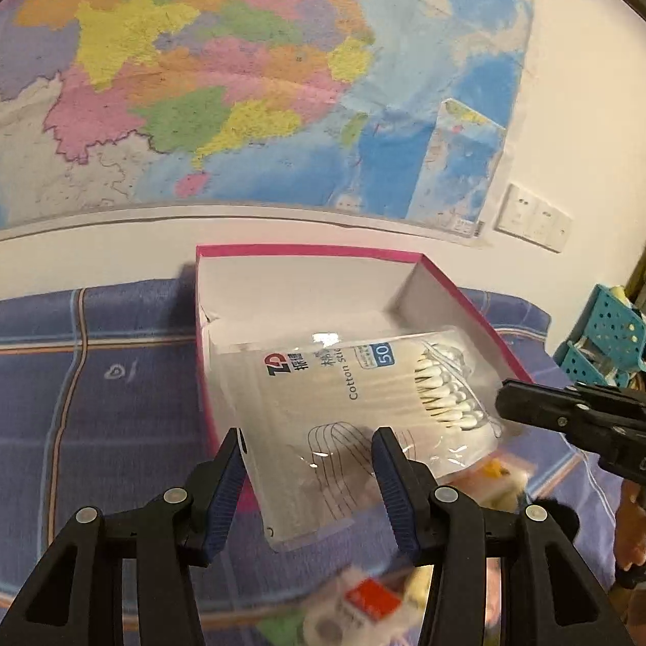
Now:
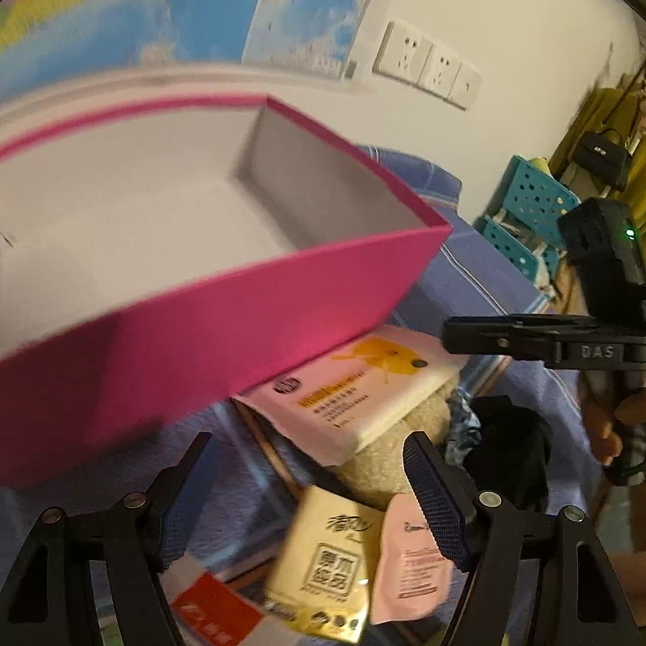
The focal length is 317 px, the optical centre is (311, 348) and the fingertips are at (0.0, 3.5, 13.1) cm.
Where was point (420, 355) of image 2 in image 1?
[505, 466]
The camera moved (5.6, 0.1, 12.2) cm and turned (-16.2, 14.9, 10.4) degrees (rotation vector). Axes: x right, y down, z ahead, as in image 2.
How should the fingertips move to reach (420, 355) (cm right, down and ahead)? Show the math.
In image 1: (505, 466)
Lens distortion: too large to triangulate
Depth by eye ~ 21.1 cm
Right of the camera ~ 7.6 cm
Down from the camera ~ 0.4 cm
From the fingertips = (right, down, depth) - fingertips = (7.6, 0.4, 21.1) - (0.0, 3.5, 13.1) = (7.6, -3.1, 8.0) cm
Would the fingertips close on that exact spot? no
